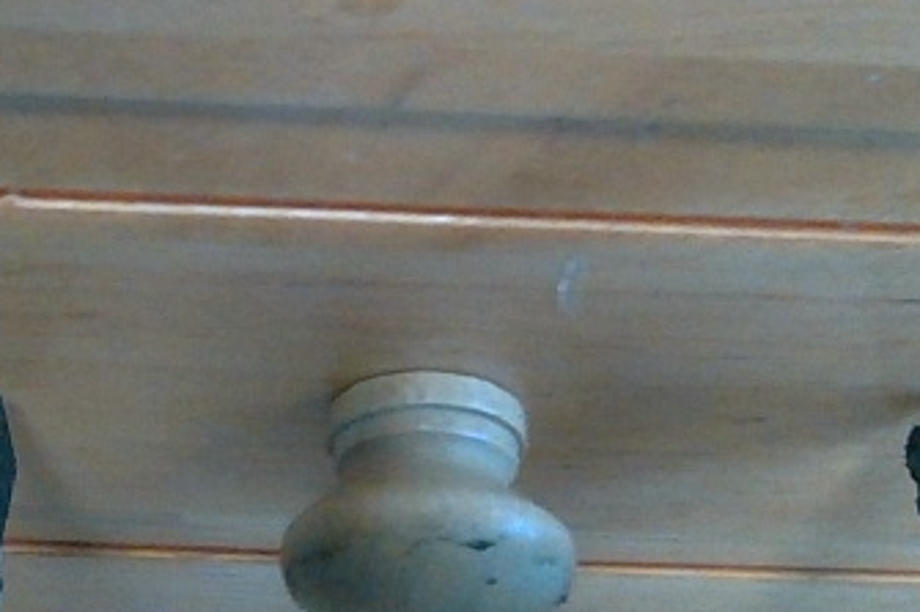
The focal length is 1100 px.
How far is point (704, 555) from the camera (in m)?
0.126
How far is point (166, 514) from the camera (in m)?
0.121
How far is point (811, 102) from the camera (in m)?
0.070
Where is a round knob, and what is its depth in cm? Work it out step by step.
Pixel: (424, 558)
Edges: (338, 480), (572, 566)
Size in the image = sqrt((572 - 338)^2 + (566 - 480)^2) = 249 px
Physical size: about 2.0 cm
Depth = focal length * physical size / size in the image = 1100 * 2.0 / 249 = 8.8 cm
